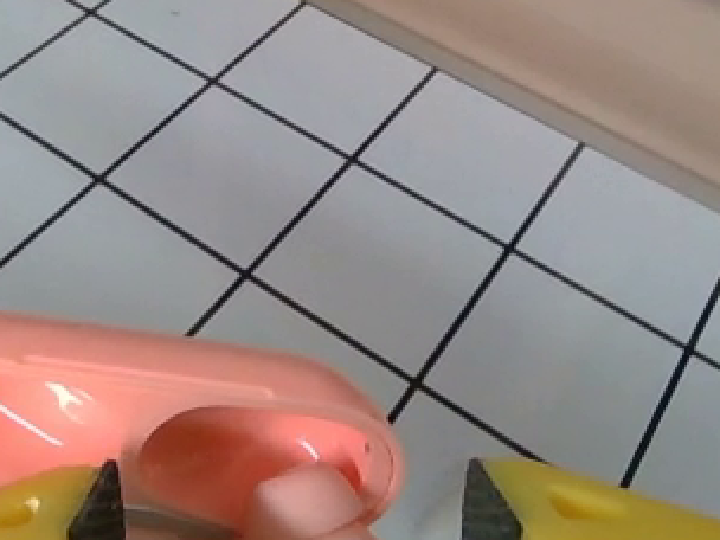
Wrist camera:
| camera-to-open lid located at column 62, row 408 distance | 100 millimetres |
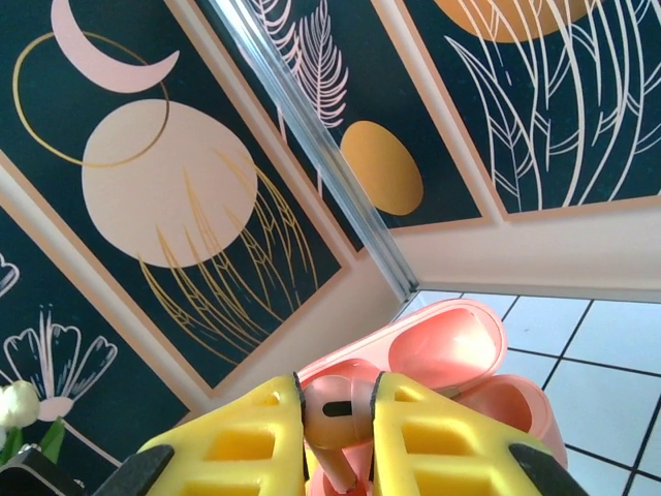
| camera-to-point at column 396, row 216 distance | 739 millimetres |
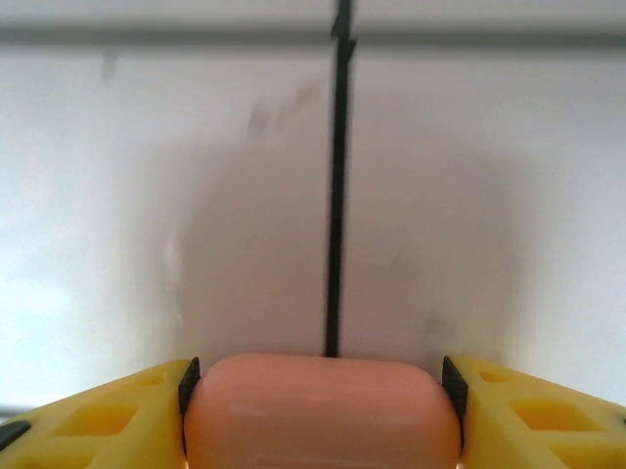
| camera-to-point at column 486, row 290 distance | 91 millimetres |
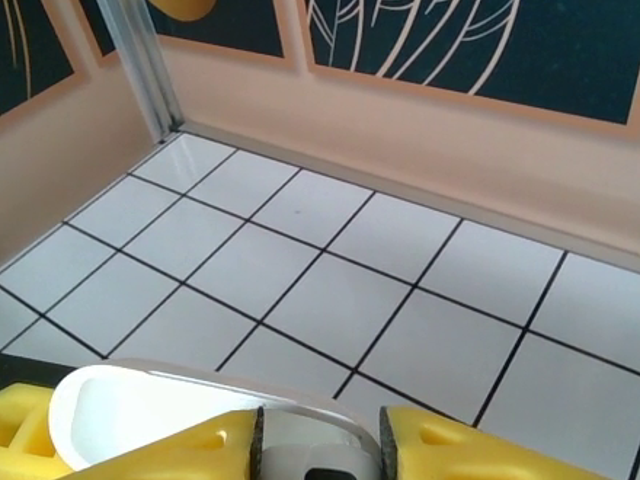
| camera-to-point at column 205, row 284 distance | 554 millimetres |
